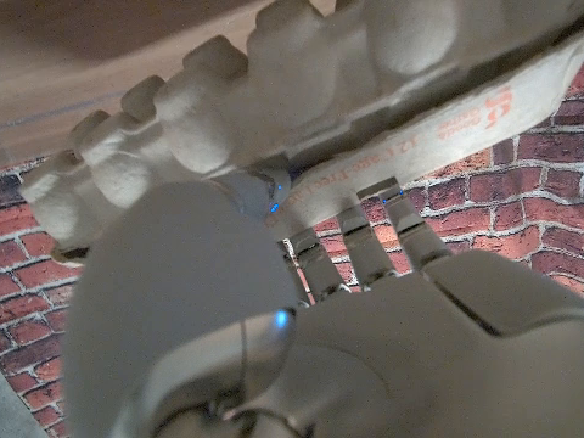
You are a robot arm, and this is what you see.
From where the picture was taken, the spot at (59, 314) is about 757 millimetres away.
The range from the camera to the spot at (561, 246) is 653 millimetres.
Going straight from the spot at (561, 246) to the spot at (35, 411) covers 1563 millimetres.
